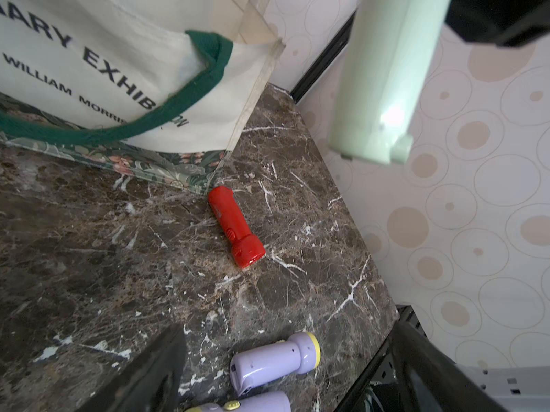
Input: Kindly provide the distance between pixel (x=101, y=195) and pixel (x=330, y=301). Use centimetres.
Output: 39.6
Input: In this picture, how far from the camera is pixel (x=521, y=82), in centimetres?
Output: 44.1
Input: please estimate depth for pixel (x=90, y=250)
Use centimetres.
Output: 25.7
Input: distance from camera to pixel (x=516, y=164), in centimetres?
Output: 45.6
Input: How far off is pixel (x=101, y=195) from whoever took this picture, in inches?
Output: 11.3
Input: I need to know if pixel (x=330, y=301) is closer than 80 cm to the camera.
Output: Yes.
